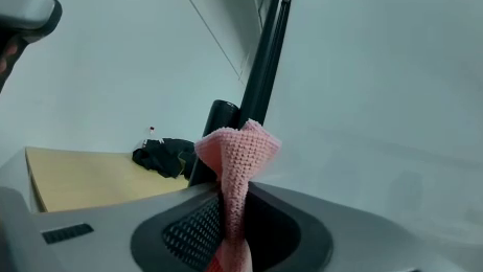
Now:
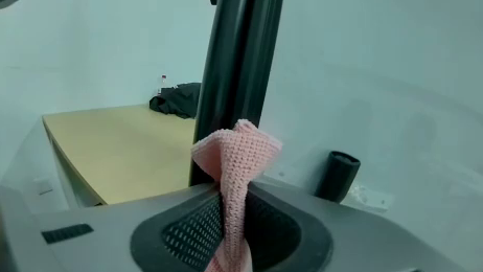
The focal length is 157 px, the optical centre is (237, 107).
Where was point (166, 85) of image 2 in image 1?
[153, 137]
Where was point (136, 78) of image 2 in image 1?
[123, 127]
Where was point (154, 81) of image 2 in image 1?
[141, 132]
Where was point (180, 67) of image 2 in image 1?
[170, 121]
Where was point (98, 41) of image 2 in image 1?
[93, 86]
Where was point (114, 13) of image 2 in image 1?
[113, 61]
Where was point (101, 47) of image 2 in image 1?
[95, 92]
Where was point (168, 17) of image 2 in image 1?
[165, 71]
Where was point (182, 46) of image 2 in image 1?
[174, 100]
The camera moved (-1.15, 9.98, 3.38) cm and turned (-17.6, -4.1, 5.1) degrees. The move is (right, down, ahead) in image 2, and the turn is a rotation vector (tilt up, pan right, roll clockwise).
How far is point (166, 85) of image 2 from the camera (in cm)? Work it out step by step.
Same point in image 1: (153, 137)
Lens distortion: too large to triangulate
Estimated depth ≈ 126.6 cm
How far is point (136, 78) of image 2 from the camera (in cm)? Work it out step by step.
Same point in image 1: (123, 127)
Lens distortion: too large to triangulate
Estimated depth ≈ 98.3 cm
